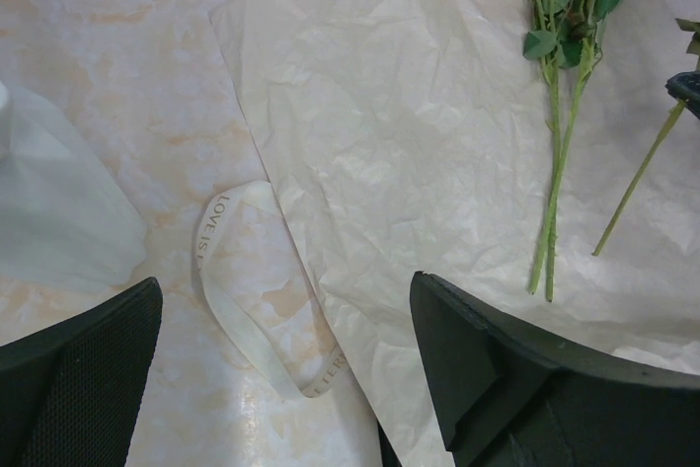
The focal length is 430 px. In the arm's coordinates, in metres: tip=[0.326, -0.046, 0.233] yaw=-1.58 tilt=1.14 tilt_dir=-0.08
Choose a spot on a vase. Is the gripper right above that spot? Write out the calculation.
Vase: pixel (18, 212)
Where the gripper would land: (253, 320)
Offset right in the image ≈ -0.099 m
Offset up in the image ≈ 0.025 m
Image right, in the arm's axes = (cos(yaw), sin(yaw)) = (cos(-1.58), sin(-1.58)) = (-0.009, -1.000)
Image up, in the arm's axes = (-sin(yaw), cos(yaw)) = (1.000, -0.009)
Move = offset right × image right + offset up × image up = -0.099 × (-0.009, -1.000) + 0.025 × (1.000, -0.009) = (0.026, 0.099) m
New position = tip + move = (0.326, -0.046) + (0.026, 0.099) = (0.352, 0.053) m
Distance to move = √(0.026² + 0.099²) = 0.102 m
Lined up (within 0.02 m)? 0.102 ≥ 0.02, so no
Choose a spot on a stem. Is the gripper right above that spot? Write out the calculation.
Stem: pixel (677, 109)
Where the gripper would land: (253, 320)
Offset right in the image ≈ 0.368 m
Offset up in the image ≈ 0.184 m
Image right, in the arm's axes = (cos(yaw), sin(yaw)) = (cos(-1.58), sin(-1.58)) = (-0.009, -1.000)
Image up, in the arm's axes = (-sin(yaw), cos(yaw)) = (1.000, -0.009)
Move = offset right × image right + offset up × image up = 0.368 × (-0.009, -1.000) + 0.184 × (1.000, -0.009) = (0.181, -0.370) m
New position = tip + move = (0.326, -0.046) + (0.181, -0.370) = (0.507, -0.416) m
Distance to move = √(0.181² + (-0.370)²) = 0.412 m
Lined up (within 0.02 m)? 0.412 ≥ 0.02, so no
